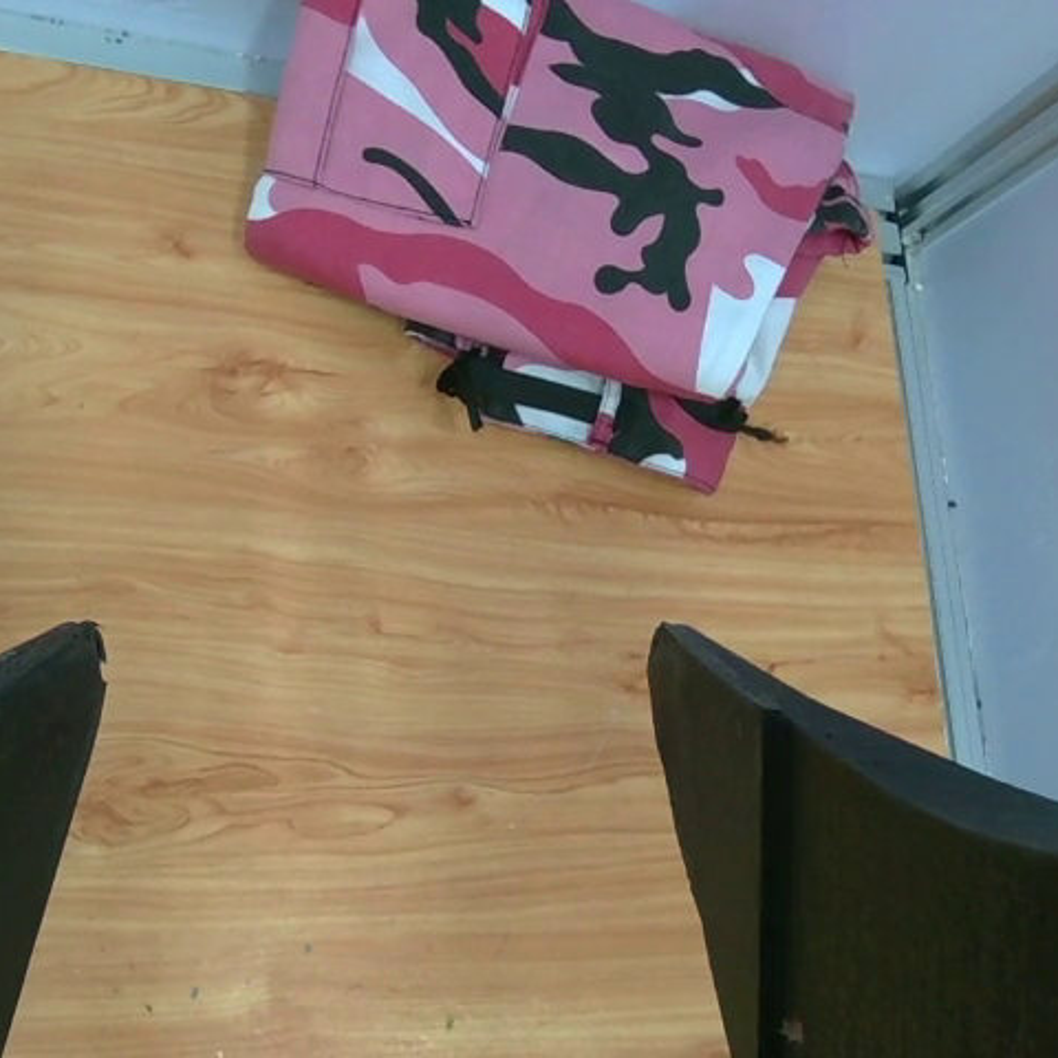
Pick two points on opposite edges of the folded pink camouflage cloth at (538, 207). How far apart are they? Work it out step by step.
True size ≈ 26.0 cm
Edge pixels: (274, 132), (808, 285)
Size in the image = √((808 − 274)² + (285 − 132)²) = 555 px
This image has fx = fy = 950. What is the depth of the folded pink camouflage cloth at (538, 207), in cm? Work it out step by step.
Distance from the camera = focal length × true size / size in the image = 950 × 26.0 / 555 = 44.5 cm
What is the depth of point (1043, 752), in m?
0.51
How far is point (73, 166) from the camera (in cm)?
43.0
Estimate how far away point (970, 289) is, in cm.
56.9
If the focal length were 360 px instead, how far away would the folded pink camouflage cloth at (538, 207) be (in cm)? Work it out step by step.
Distance from the camera = focal length × true size / size in the image = 360 × 26.0 / 555 = 16.9 cm
